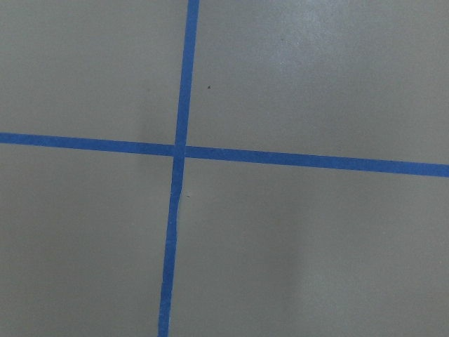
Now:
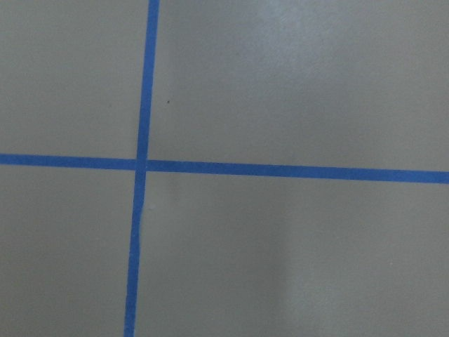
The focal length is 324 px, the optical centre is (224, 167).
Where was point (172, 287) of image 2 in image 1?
[208, 276]
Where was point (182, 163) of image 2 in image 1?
[221, 150]
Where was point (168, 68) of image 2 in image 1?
[208, 53]
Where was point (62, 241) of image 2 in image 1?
[97, 227]
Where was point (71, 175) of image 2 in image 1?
[108, 159]
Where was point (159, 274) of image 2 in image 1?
[196, 262]
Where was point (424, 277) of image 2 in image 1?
out of view
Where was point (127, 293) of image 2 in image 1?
[162, 281]
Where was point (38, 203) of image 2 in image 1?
[74, 187]
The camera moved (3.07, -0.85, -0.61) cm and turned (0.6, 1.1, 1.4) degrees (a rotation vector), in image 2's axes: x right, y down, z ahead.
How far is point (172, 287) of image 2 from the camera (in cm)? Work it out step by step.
Match in image 1: (208, 276)
Lens distortion: small
With the camera's turn undone = (208, 276) rotated by (-0.6, -1.1, -1.4) degrees = (204, 280)
Parallax in x = 204 - 172 = 32 px
Pixels from centre = 204 - 224 = -20 px
Depth = (focal length * move right - pixels from centre * move ahead) / parallax = (324 * 3.07 - (-20) * (-0.61)) / 32 = (994.68 - 12.2) / 32 = 982.48 / 32 = 30.7 cm
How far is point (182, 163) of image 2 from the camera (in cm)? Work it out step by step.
Match in image 1: (221, 150)
Lens distortion: small
With the camera's turn undone = (221, 150) rotated by (-0.6, -1.1, -1.4) degrees = (214, 154)
Parallax in x = 214 - 182 = 32 px
Pixels from centre = 214 - 224 = -10 px
Depth = (focal length * move right - pixels from centre * move ahead) / parallax = (324 * 3.07 - (-10) * (-0.61)) / 32 = (994.68 - 6.1) / 32 = 988.58 / 32 = 30.9 cm
